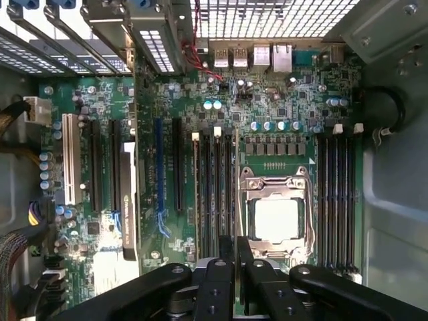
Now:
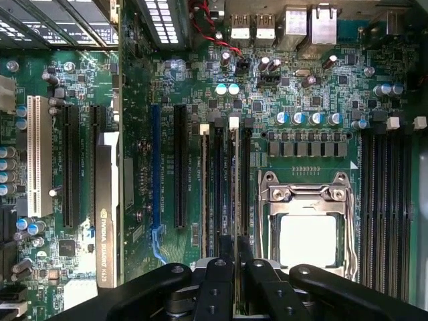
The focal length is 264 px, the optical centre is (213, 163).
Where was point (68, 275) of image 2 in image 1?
[95, 249]
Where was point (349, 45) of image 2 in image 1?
[306, 68]
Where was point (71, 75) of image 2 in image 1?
[93, 96]
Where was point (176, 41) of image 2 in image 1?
[172, 70]
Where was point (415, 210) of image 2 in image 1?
[360, 194]
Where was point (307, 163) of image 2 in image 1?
[276, 160]
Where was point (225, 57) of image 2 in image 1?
[210, 80]
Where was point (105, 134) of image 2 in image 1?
[124, 143]
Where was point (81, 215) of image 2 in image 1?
[103, 202]
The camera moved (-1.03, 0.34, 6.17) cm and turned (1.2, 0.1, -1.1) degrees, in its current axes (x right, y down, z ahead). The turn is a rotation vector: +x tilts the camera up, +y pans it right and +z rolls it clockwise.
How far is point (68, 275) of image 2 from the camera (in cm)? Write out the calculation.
Match in image 1: (95, 249)
Lens distortion: small
Without the rotation = (95, 249) rotated by (-1.2, -0.1, 1.1) degrees = (92, 253)
Disparity in x = 92 - 68 = 24 px
Pixels from centre = 92 - 213 = -121 px
Depth = (focal length × move right - pixels from centre × move ahead) / disparity = (264 × (-1.03) - (-121) × 6.17) / 24 = (-271.92 - (-746.57)) / 24 = 474.65 / 24 = 19.8 cm
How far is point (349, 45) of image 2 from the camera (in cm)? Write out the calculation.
Match in image 1: (306, 68)
Lens distortion: small
Without the rotation = (306, 68) rotated by (-1.2, -0.1, 1.1) degrees = (307, 76)
Disparity in x = 307 - 349 = -42 px
Pixels from centre = 307 - 213 = 94 px
Depth = (focal length × move right - pixels from centre × move ahead) / disparity = (264 × (-1.03) - 94 × 6.17) / (-42) = (-271.92 - 579.98) / (-42) = -851.9 / (-42) = 20.3 cm
